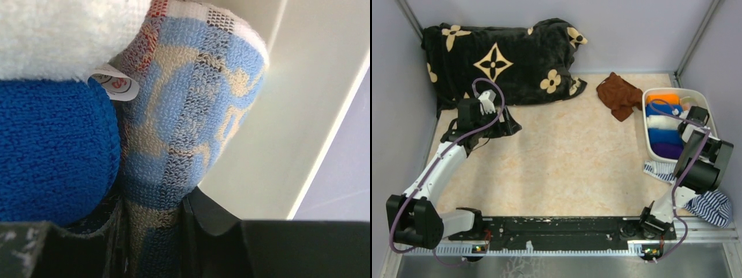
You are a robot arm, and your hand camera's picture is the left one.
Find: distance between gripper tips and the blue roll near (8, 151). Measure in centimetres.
Close to 9.8cm.
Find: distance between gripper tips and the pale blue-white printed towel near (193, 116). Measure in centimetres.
Close to 7.4cm.
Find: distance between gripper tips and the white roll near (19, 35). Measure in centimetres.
Close to 11.2cm.
